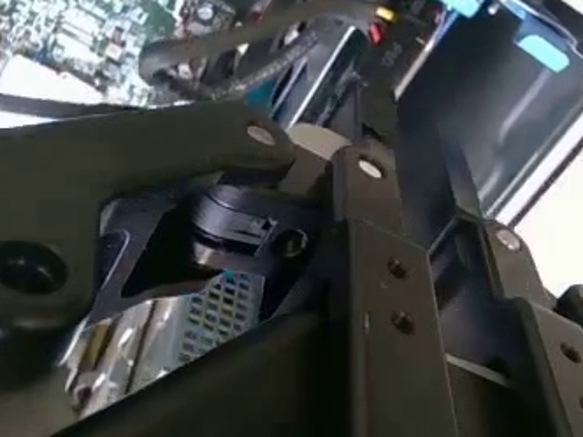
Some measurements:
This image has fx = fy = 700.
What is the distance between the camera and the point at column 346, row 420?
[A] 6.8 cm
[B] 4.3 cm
A

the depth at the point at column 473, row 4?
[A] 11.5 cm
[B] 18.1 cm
B

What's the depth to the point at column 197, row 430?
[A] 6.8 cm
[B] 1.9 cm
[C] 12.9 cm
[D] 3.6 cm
A

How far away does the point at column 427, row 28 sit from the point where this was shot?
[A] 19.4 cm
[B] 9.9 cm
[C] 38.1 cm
A

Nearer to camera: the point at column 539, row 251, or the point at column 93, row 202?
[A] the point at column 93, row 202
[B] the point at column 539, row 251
A

